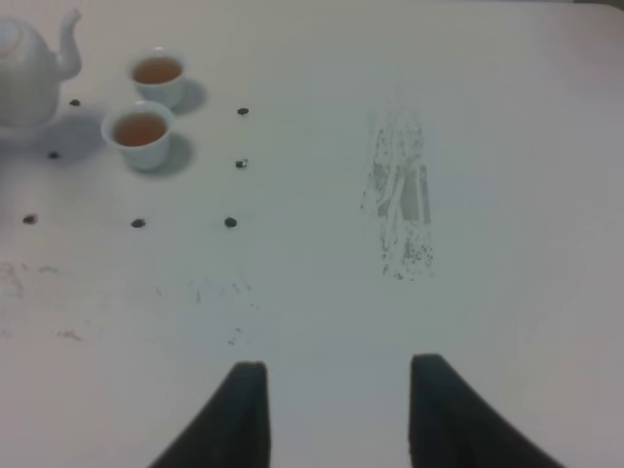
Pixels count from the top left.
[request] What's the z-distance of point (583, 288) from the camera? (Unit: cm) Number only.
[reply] 44.0
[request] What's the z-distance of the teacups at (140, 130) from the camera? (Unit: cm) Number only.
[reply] 50.8
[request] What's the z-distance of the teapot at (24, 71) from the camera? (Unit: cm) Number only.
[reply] 45.0
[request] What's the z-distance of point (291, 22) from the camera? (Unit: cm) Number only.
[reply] 65.1
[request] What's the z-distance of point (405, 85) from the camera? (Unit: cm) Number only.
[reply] 58.6
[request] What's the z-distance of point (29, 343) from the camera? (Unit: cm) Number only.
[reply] 41.0
